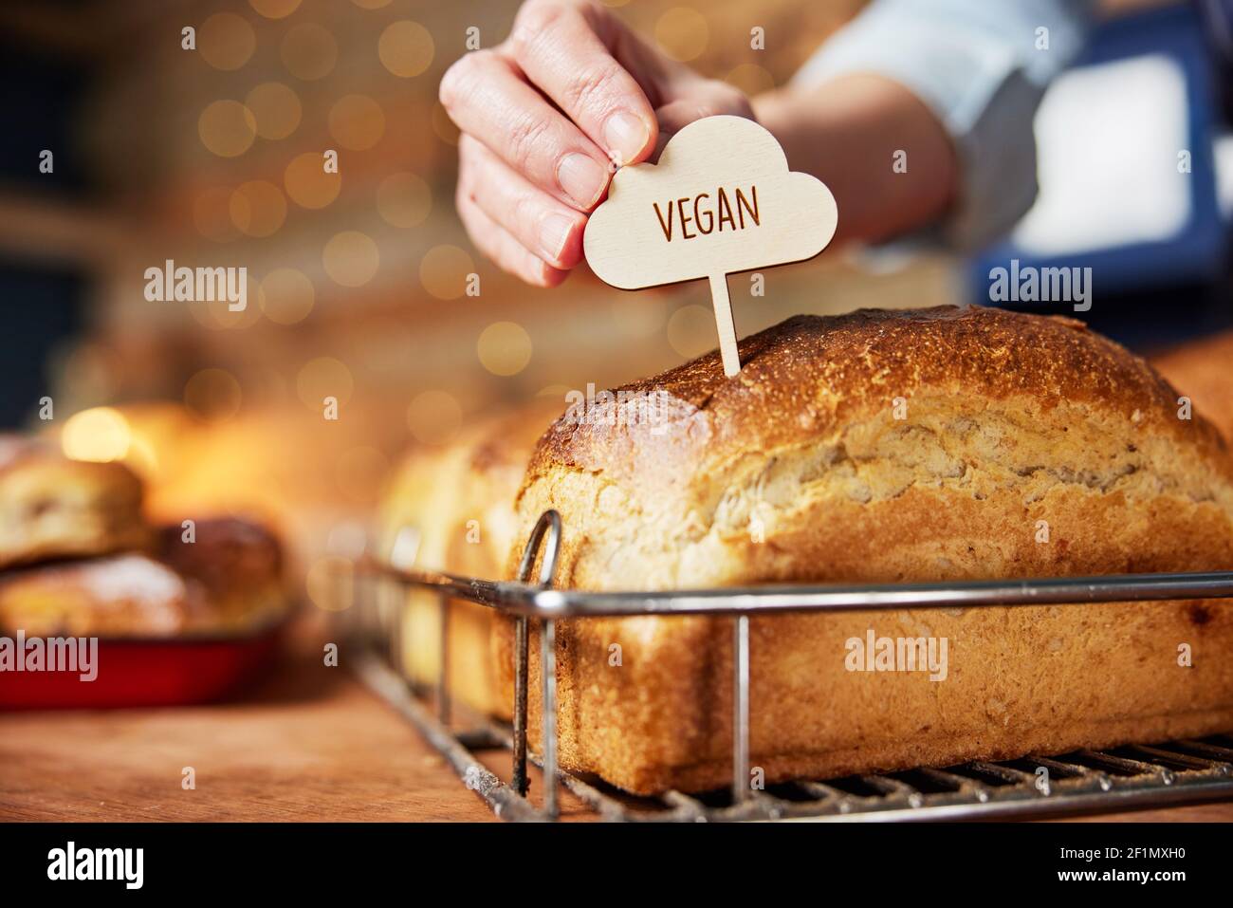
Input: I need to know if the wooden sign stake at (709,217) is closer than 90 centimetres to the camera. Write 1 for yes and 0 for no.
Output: 1
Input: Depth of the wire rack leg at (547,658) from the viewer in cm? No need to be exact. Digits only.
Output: 37
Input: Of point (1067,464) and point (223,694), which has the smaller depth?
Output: point (1067,464)
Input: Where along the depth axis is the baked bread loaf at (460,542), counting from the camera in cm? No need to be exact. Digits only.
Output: 58
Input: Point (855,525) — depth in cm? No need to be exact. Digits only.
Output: 41
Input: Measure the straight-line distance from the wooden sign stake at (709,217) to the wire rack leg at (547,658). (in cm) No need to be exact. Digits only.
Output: 13
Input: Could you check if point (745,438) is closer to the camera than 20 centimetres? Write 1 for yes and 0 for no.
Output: 0
